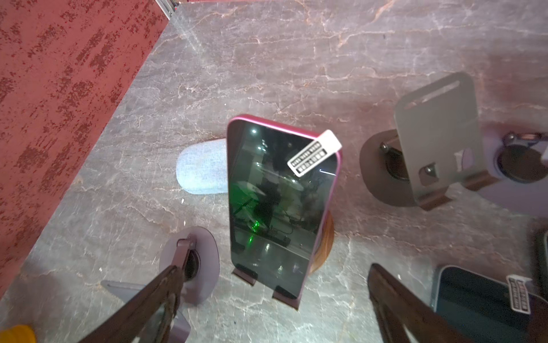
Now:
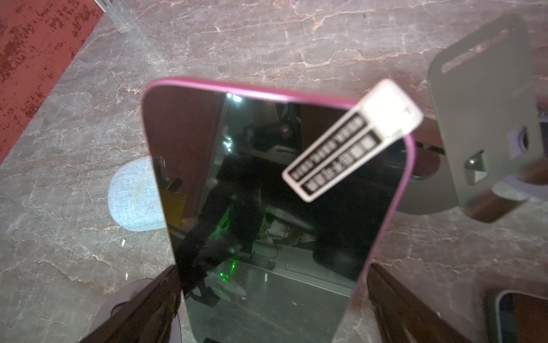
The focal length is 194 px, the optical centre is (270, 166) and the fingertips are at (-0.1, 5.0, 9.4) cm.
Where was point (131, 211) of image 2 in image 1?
[191, 179]
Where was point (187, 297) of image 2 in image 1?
[231, 237]
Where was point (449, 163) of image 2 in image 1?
[407, 169]
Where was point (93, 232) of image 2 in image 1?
[162, 191]
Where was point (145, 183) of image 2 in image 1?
[202, 161]
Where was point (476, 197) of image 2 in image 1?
[425, 194]
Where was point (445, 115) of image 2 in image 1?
[406, 137]
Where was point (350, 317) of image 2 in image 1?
[334, 269]
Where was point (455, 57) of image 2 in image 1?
[420, 97]
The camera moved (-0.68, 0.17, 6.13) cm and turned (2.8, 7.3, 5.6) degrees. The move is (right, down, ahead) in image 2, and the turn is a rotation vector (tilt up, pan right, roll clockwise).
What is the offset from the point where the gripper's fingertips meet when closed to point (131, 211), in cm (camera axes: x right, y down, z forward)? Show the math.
Match in image 1: (191, 179)
Lens distortion: small
Without the rotation = (191, 179) rotated by (-2.8, -7.3, -5.6) degrees = (162, 199)
Parallax in x = 162 − 131 = 31 px
Pixels from centre = 162 − 270 = -108 px
Depth = (focal length × move right − pixels from centre × move ahead) ÷ parallax = (194 × (-0.68) − (-108) × 6.13) ÷ 31 = (-131.92 − (-662.04)) ÷ 31 = 530.12 ÷ 31 = 17.1 cm
Right of the camera ≈ -12.4 cm
Down from the camera ≈ 3.8 cm
From the fingertips = (right, down, depth) − fingertips = (-12.4, 3.8, 17.1) − (-0.1, 5.0, 9.4) = (-12.3, -1.2, 7.7) cm
Between the fingers? no
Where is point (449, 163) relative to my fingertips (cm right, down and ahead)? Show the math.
Match in image 1: (407, 169)
Lens distortion: small
Without the rotation = (407, 169) rotated by (-2.8, -7.3, -5.6) degrees = (373, 167)
Parallax in x = 373 − 449 = -76 px
Pixels from centre = 373 − 270 = 103 px
Depth = (focal length × move right − pixels from centre × move ahead) ÷ parallax = (194 × (-0.68) − 103 × 6.13) ÷ (-76) = (-131.92 − 631.39) ÷ (-76) = -763.31 ÷ (-76) = 10.0 cm
Right of the camera = (x − centre x) × depth ÷ focal length = (449 − 270) × 10.0 ÷ 194 = 9.2 cm
Down from the camera = (y − centre y) × depth ÷ focal length = (163 − 166) × 10.0 ÷ 194 = -0.2 cm
From the fingertips = (right, down, depth) − fingertips = (9.2, -0.2, 10.0) − (-0.1, 5.0, 9.4) = (9.3, -5.2, 0.6) cm
Between the fingers? no
